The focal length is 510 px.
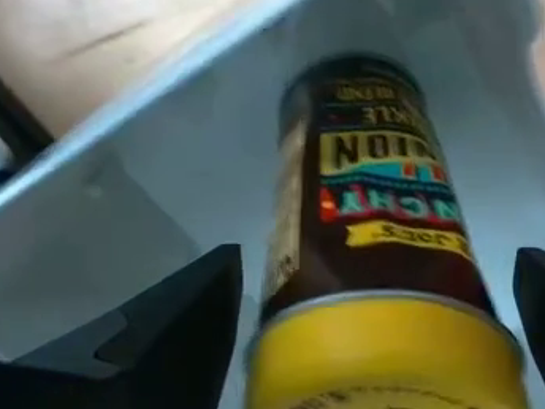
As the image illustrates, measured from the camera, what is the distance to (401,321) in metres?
0.07

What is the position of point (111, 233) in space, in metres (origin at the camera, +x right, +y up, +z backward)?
(-0.058, -0.010, -0.192)

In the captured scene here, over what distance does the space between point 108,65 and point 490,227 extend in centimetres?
15.2

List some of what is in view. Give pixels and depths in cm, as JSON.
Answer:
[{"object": "yellow-capped spice jar", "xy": [377, 270], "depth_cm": 8.2}]

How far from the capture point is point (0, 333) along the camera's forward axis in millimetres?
148

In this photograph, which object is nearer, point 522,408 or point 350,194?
point 522,408

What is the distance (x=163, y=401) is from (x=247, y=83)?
118 mm

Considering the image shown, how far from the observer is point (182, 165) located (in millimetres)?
190

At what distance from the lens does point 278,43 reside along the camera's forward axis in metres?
0.16

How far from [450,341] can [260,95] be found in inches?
4.59

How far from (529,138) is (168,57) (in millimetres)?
127

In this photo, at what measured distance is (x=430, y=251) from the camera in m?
0.09

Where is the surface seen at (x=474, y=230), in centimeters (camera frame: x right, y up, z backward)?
(8.0, -1.0, -19.8)

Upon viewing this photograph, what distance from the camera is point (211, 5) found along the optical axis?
0.16m

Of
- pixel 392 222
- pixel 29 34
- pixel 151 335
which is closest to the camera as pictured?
pixel 151 335

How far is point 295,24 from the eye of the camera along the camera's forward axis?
156 mm

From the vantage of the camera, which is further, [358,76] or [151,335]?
[358,76]

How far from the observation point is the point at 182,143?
0.18m
